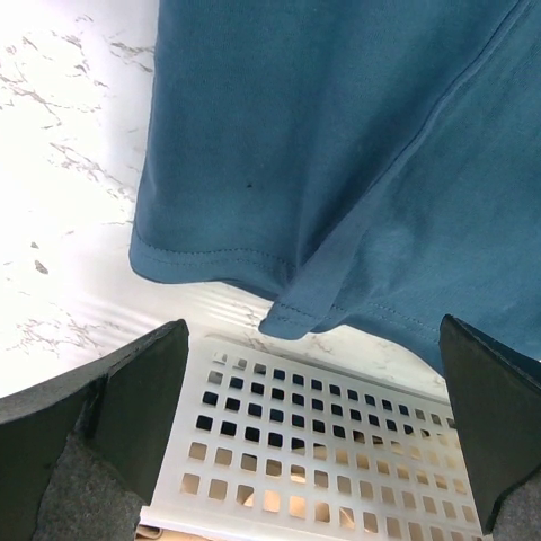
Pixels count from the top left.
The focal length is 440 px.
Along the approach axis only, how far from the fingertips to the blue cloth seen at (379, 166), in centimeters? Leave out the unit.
4.7

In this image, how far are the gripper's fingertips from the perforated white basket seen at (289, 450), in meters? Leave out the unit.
0.072

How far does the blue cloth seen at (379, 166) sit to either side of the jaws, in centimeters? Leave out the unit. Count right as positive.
2.4

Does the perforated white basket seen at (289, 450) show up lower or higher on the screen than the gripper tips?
lower

